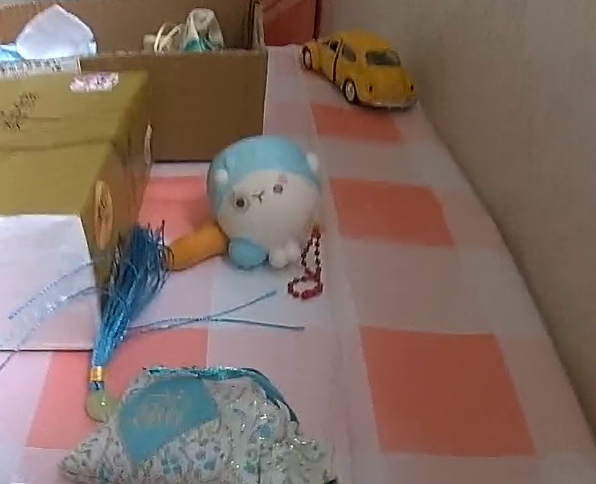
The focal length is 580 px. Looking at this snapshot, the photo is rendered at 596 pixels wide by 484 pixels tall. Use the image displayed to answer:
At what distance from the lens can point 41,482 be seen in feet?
0.488

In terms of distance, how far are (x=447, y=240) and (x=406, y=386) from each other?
0.099m

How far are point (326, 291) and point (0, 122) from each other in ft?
0.483

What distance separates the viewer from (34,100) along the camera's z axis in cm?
22.8

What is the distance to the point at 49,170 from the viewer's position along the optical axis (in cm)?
18.0

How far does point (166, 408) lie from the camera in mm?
150

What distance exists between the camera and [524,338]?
0.221 meters

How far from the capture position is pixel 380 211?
286mm

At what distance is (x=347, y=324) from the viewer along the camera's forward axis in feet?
0.711

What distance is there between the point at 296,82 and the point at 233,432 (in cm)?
33.8

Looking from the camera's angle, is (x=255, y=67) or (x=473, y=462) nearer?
(x=473, y=462)

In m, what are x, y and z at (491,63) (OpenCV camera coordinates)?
(0.109, -0.104, 0.309)

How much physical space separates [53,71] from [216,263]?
12.6 centimetres

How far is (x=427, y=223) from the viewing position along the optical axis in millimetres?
283

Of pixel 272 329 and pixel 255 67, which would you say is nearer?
pixel 272 329

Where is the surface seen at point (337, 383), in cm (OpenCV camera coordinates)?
(1.4, 4.7, 19.2)

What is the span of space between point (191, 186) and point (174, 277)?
0.074 meters

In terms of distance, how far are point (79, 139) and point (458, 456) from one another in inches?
6.60

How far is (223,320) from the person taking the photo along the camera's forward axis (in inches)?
8.41

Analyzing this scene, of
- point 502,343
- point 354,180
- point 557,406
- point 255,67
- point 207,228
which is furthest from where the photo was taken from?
point 354,180

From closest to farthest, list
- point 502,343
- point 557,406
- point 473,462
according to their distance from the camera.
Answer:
point 473,462
point 557,406
point 502,343

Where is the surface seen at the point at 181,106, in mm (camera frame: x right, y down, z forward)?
(-57, -70, 290)
